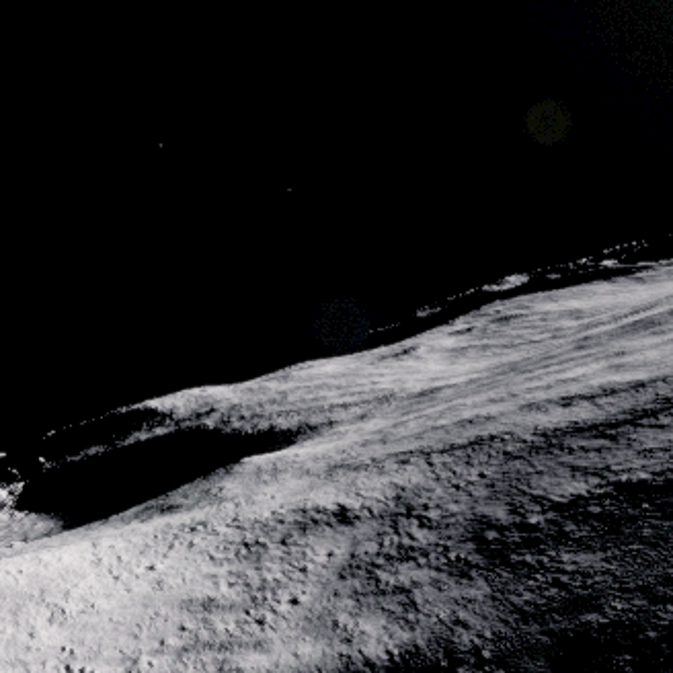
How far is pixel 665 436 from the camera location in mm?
63042

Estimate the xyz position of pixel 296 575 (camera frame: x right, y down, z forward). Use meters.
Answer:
(-2.45, 20.38, 65.17)

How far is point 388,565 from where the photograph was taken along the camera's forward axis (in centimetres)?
6118

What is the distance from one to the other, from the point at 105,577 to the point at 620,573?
48.8 m

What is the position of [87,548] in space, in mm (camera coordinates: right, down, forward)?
(-24935, 21295, 82095)

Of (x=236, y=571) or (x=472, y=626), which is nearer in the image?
(x=472, y=626)

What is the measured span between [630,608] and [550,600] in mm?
6300

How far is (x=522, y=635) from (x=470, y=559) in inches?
473

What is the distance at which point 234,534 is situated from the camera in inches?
3173

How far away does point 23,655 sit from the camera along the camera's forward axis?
59161 mm

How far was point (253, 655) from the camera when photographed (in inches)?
2122

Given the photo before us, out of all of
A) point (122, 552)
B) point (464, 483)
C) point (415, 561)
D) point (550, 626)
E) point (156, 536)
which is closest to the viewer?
point (550, 626)

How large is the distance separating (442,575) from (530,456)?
2286 centimetres

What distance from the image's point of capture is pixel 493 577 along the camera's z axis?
52707 mm

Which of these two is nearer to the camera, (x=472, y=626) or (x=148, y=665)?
(x=472, y=626)

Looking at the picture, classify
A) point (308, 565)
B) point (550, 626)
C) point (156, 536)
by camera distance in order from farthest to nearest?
point (156, 536), point (308, 565), point (550, 626)

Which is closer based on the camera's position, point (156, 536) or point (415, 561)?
point (415, 561)

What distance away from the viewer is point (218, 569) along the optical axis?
233 ft

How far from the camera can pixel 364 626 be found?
53.2 meters

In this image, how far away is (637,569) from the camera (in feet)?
147

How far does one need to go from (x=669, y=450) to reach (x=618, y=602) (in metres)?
22.0

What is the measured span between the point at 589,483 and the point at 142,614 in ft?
130

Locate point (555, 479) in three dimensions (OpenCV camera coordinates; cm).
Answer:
(2197, 1369, 6521)
